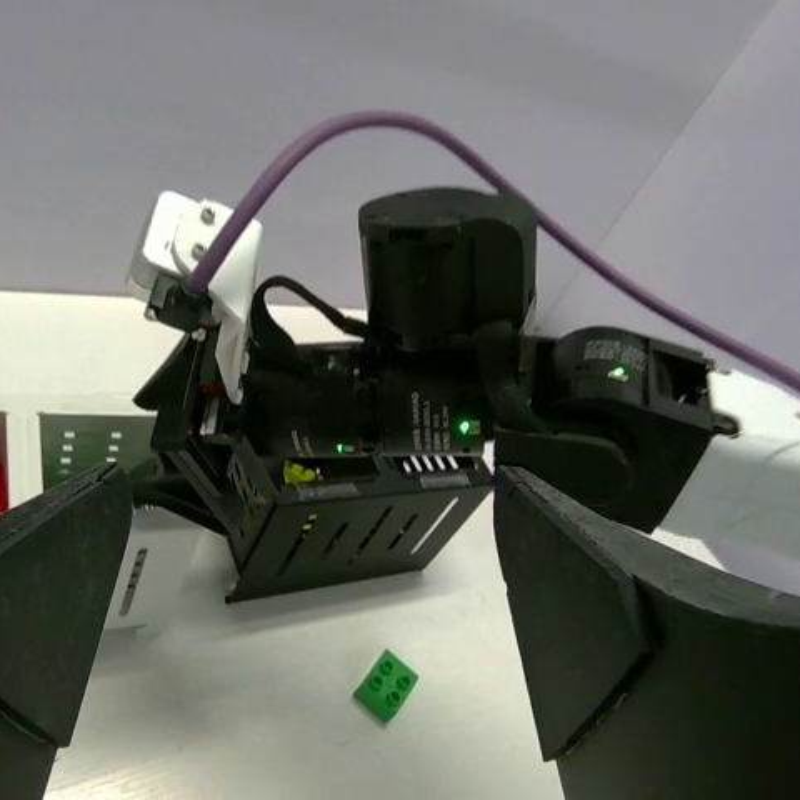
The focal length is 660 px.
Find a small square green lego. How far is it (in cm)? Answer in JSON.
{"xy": [390, 682], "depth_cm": 48.0}
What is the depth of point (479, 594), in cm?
59.5
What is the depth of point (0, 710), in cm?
9.3
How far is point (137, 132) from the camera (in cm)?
58.1
